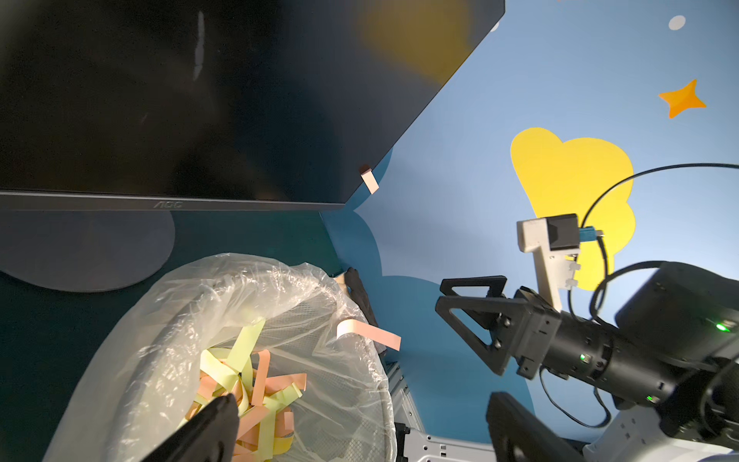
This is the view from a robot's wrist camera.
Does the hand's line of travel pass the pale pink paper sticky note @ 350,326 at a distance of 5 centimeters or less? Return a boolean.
False
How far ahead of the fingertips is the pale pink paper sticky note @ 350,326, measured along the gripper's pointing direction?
The along-axis distance from the fingertips to the pale pink paper sticky note @ 350,326 works out to 15.4 centimeters.
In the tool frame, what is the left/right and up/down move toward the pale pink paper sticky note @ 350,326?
The sideways and vertical offset from the gripper's axis to the pale pink paper sticky note @ 350,326 is 1.5 centimeters to the left and 10.8 centimeters down.
